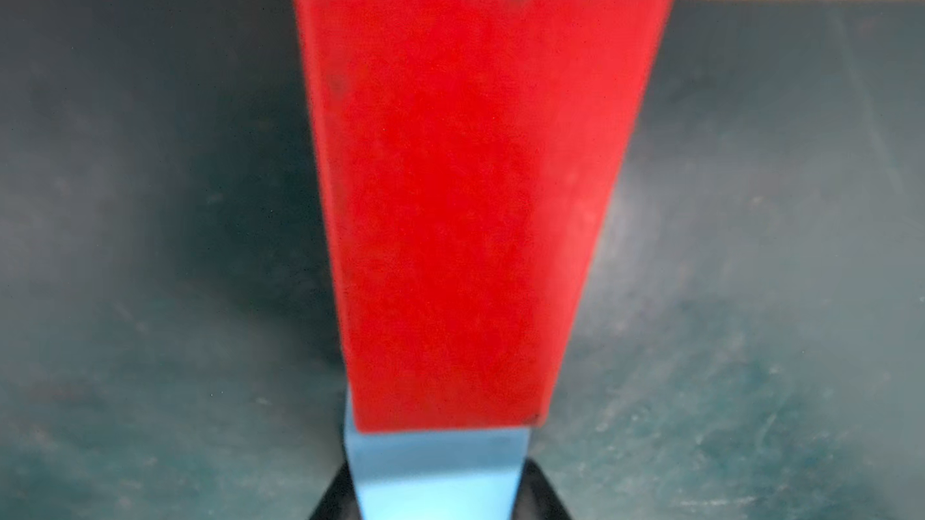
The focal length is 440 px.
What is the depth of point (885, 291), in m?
0.07
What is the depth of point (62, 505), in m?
0.09
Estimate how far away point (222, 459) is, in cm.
8.5
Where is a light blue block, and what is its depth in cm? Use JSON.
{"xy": [435, 481], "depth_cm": 7.6}
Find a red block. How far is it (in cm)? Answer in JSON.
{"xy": [435, 245], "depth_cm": 4.7}
